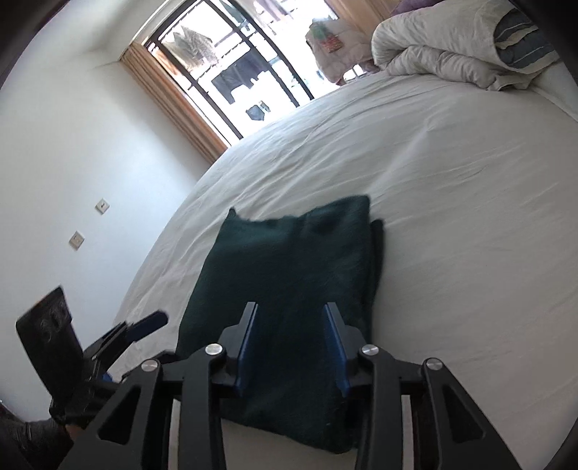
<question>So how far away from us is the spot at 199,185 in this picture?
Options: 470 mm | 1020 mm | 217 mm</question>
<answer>1020 mm</answer>
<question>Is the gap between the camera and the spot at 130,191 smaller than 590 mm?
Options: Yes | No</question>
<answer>No</answer>
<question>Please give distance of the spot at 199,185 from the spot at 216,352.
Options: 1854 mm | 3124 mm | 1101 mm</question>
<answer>1101 mm</answer>
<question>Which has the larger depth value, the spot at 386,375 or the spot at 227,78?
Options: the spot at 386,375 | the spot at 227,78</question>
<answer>the spot at 227,78</answer>
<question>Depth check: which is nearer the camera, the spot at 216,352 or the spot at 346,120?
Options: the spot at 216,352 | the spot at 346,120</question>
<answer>the spot at 216,352</answer>
